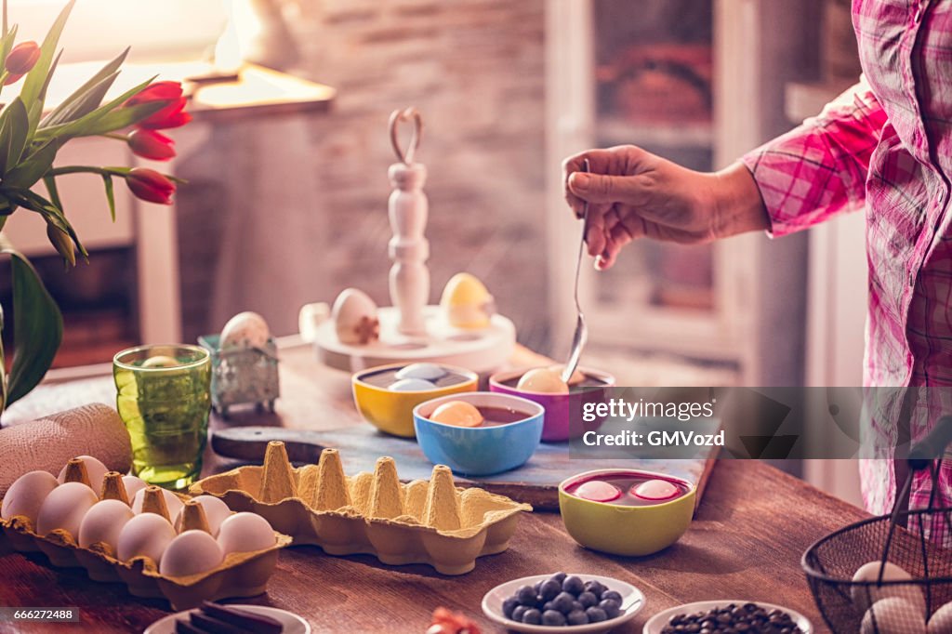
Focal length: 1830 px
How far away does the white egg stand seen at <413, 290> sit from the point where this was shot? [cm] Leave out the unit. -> 185.6
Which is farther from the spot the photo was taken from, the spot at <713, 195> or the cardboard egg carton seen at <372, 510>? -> spot at <713, 195>
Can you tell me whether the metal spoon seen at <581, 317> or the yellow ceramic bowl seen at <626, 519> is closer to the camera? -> yellow ceramic bowl
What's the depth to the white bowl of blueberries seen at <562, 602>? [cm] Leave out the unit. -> 130.9
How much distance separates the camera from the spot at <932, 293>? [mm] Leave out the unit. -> 1501
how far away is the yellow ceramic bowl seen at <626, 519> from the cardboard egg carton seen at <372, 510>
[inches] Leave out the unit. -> 7.8
